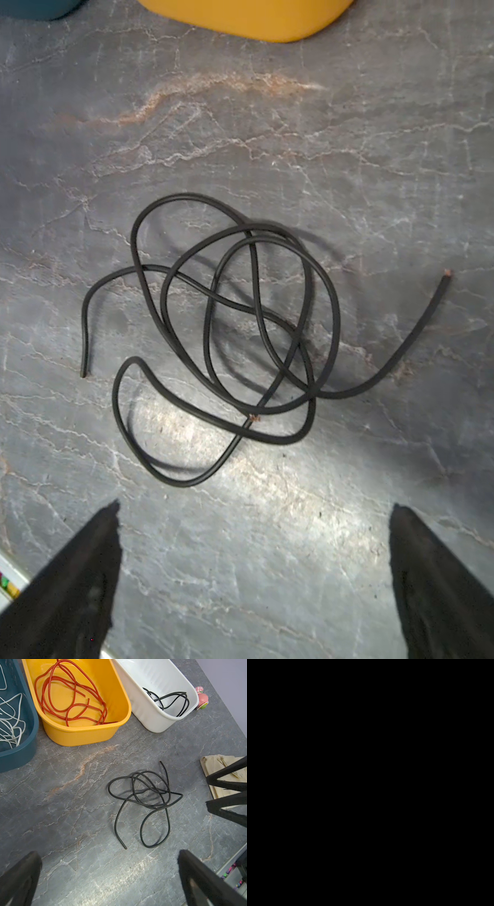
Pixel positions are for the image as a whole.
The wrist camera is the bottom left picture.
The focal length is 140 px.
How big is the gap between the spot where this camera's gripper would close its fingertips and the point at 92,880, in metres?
0.147

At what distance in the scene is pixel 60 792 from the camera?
0.732ft

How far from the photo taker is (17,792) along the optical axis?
196mm

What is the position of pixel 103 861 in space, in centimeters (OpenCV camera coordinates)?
(-3.3, 11.8, 22.1)

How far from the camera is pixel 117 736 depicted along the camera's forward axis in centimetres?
30.9

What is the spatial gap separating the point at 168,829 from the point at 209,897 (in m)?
0.223

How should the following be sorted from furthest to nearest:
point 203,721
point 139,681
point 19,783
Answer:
1. point 203,721
2. point 139,681
3. point 19,783

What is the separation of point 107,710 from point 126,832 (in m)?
0.245

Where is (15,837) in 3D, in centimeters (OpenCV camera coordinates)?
(-15.2, 7.4, 17.9)

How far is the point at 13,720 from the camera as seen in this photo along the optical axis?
0.718ft

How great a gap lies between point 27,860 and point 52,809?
0.479 feet

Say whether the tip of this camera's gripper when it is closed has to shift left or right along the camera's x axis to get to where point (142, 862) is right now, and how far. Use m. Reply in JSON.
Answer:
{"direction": "right", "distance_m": 0.045}

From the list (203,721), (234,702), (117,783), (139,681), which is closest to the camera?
(117,783)

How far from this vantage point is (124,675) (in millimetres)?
293

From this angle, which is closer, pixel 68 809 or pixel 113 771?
pixel 68 809

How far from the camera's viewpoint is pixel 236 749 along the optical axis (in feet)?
1.633

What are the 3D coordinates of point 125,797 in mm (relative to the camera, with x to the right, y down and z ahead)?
(1, 27, 272)

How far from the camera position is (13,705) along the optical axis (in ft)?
0.740

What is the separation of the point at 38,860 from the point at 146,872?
0.206 m

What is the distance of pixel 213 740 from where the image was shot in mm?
457

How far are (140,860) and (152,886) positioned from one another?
0.042m

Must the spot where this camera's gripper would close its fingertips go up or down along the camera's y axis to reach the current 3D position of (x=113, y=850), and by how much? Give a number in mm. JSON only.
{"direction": "down", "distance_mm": 57}

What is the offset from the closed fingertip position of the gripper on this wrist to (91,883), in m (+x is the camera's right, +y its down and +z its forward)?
(-0.036, 0.091, 0.111)

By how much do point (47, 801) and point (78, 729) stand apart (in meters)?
0.116

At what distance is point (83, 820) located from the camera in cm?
22.6

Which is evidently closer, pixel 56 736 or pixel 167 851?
pixel 56 736

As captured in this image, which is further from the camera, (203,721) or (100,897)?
(203,721)
